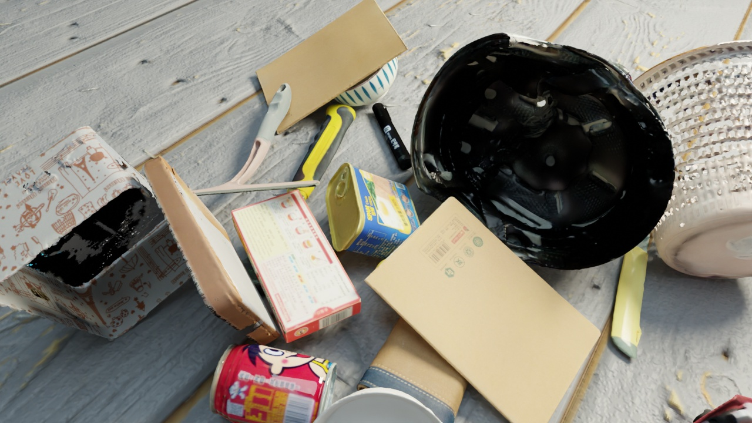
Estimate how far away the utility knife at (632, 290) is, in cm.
60.0
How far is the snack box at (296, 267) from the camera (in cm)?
54.0
